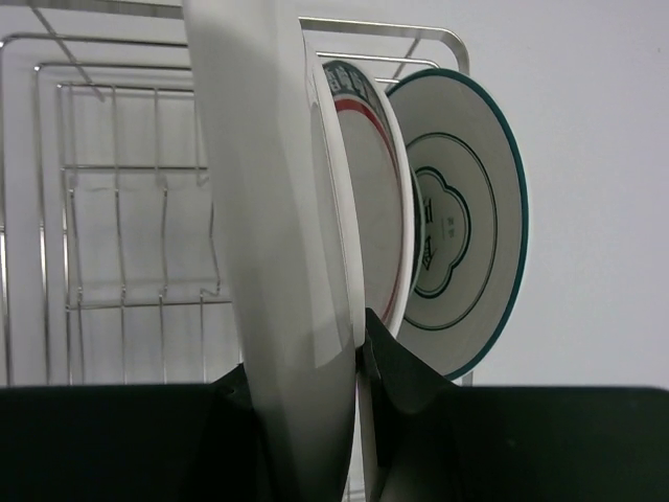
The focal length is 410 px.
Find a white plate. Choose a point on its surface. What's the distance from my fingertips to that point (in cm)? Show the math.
Where the fingertips would meet: pixel (334, 316), depth: about 14.9 cm
White plate: pixel (463, 154), depth: about 24.6 cm
Ahead = object depth - fingertip depth = 24.6 - 14.9 = 9.7 cm
Right of the fingertips: about 7.5 cm
Down from the fingertips: about -8.2 cm
Total distance = sqrt(ahead^2 + right^2 + down^2) = sqrt(9.7^2 + 7.5^2 + (-8.2)^2) = 14.8 cm
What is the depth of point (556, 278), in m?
0.422
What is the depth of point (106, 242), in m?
0.340
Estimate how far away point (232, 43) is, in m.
0.060
